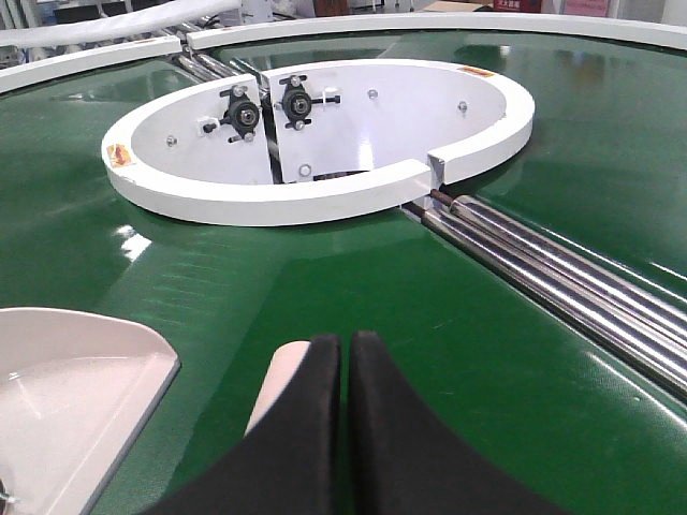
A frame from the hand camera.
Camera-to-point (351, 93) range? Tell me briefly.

The photo places point (351, 93) at a depth of 1.080 m.

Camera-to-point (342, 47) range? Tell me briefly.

The photo places point (342, 47) at a depth of 1.402 m.

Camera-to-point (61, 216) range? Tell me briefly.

The photo places point (61, 216) at a depth of 0.655 m.

